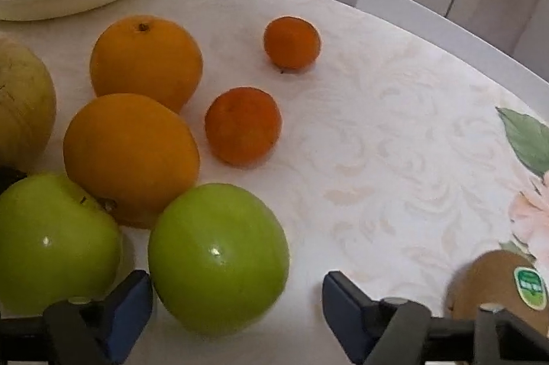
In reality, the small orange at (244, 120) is 4 centimeters wide.
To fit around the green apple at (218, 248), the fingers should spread 5 centimeters.
